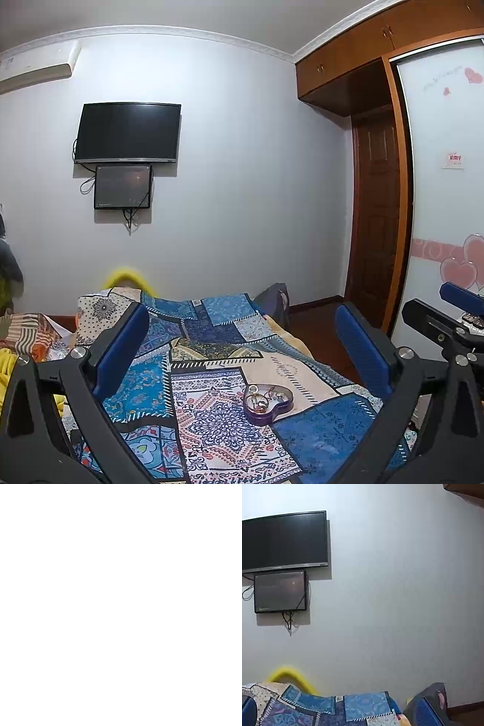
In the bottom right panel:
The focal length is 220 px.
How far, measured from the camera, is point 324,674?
5.287 feet

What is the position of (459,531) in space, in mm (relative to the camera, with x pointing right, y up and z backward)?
(861, 671, -1806)

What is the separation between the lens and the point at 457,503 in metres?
1.82

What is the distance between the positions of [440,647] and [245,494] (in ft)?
6.80

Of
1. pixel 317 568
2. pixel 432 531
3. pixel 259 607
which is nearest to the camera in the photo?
pixel 259 607

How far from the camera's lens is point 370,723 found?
793mm

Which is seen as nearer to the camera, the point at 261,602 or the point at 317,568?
the point at 261,602

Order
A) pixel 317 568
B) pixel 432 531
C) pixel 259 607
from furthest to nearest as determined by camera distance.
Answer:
pixel 432 531, pixel 317 568, pixel 259 607

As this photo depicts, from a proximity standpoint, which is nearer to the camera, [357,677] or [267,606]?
[267,606]

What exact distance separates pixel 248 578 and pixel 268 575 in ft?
0.66

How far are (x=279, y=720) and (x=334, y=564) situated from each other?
1203mm

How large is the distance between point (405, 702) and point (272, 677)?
108.7 centimetres

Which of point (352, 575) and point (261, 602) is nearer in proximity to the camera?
point (261, 602)

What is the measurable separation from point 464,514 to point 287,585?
1.67 meters

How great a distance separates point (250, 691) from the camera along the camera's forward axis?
0.78 m

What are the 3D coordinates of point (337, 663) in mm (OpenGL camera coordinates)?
(-188, -435, -1626)

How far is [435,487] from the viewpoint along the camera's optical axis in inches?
70.74

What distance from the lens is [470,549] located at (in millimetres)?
1813

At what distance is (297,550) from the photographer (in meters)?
1.55

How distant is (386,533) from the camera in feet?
5.61

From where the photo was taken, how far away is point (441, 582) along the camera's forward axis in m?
1.76

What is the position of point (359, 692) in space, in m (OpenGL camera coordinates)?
(-0.015, -0.662, -1.639)

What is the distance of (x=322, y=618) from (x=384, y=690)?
0.73 metres
